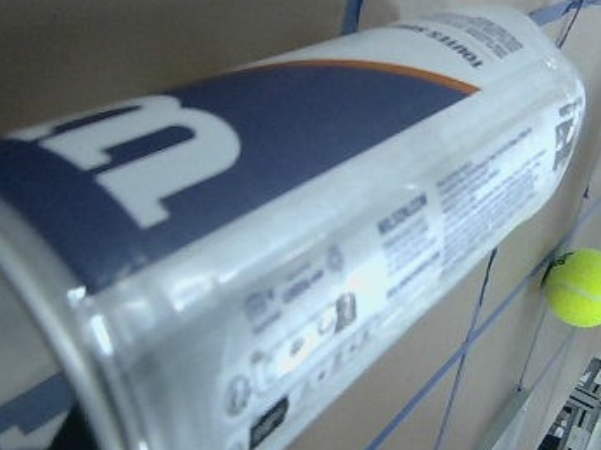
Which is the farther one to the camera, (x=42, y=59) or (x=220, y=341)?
(x=42, y=59)

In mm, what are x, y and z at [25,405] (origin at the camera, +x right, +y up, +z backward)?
(-49, -32, -149)

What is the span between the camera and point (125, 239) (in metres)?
0.114

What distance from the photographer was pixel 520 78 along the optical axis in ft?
0.708

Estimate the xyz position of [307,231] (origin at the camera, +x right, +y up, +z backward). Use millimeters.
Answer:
(1, -1, -137)

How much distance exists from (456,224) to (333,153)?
42 millimetres

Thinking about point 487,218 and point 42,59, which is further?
point 487,218

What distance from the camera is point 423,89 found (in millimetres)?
183

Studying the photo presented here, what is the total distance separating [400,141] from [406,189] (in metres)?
0.011

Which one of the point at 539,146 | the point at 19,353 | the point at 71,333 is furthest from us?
the point at 539,146

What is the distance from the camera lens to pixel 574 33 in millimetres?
479

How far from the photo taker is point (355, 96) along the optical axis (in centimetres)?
16.7

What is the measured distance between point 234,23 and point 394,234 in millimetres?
80

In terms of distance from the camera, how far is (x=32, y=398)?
0.490ft

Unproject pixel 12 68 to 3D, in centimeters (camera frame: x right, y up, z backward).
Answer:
(-5.5, 3.0, -15.5)

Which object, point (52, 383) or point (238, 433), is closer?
point (238, 433)

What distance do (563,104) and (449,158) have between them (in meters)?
0.072

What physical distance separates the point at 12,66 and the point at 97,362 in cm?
7.5

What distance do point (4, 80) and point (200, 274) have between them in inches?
2.59

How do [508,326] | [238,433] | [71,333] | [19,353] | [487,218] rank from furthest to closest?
[508,326] → [487,218] → [19,353] → [238,433] → [71,333]

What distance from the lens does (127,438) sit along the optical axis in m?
0.110

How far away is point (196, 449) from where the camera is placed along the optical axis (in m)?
0.118

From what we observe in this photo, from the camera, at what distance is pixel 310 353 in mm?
138
